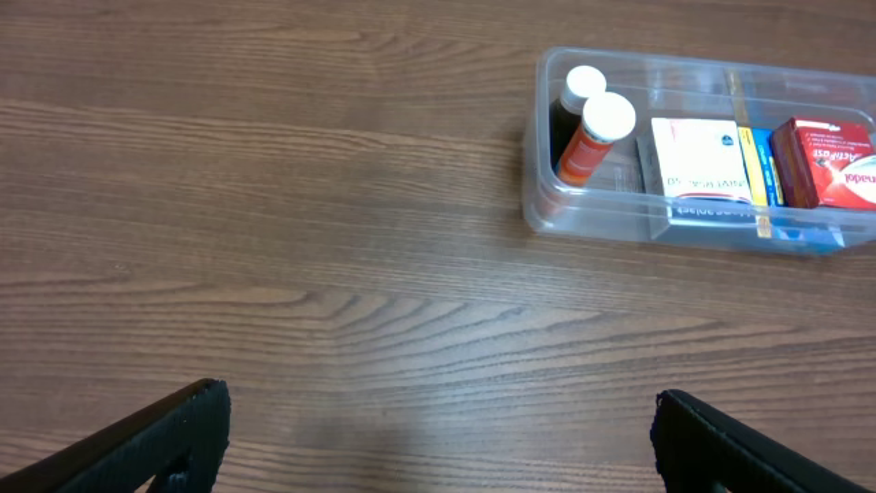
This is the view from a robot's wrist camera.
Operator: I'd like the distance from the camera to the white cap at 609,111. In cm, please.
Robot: 28.6
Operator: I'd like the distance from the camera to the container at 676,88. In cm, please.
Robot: 37.9
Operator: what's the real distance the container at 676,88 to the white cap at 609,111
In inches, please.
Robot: 5.5
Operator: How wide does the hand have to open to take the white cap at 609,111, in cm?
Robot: 3.3
